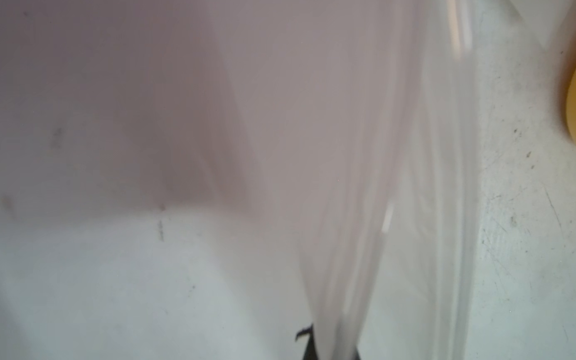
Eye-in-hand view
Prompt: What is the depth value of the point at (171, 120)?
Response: 12.4 cm.

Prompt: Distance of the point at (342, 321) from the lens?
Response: 16.7 cm.

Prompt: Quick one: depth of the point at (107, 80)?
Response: 11.7 cm.

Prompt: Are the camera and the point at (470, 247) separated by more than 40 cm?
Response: No.

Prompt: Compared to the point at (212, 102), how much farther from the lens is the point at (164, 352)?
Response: 3.3 cm.

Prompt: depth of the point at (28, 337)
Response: 14.4 cm.

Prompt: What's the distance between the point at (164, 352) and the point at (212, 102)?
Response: 12.3 cm.

